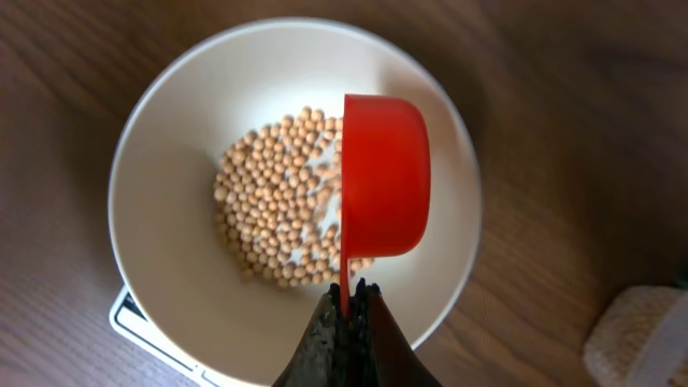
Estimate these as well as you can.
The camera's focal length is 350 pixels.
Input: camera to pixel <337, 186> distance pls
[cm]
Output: 21.8
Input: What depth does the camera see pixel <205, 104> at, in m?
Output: 0.179
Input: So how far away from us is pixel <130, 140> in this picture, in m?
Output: 0.155
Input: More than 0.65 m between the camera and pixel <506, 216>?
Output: No.
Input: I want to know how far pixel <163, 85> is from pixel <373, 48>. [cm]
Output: 9.6
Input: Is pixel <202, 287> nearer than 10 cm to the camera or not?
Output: No.
